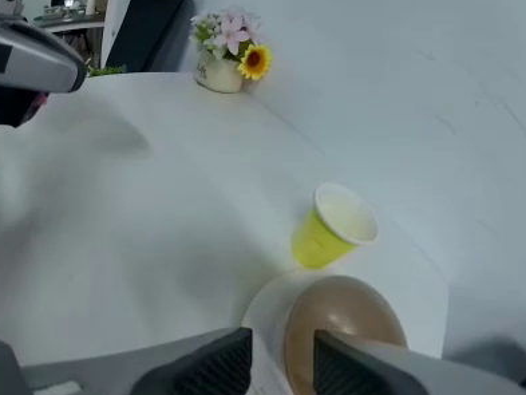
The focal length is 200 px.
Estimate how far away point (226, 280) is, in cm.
17.5
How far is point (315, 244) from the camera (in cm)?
19.0
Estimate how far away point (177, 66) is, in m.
0.616
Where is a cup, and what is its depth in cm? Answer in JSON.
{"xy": [340, 222], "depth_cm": 20.7}
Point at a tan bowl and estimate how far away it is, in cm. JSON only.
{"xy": [360, 316], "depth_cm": 13.8}
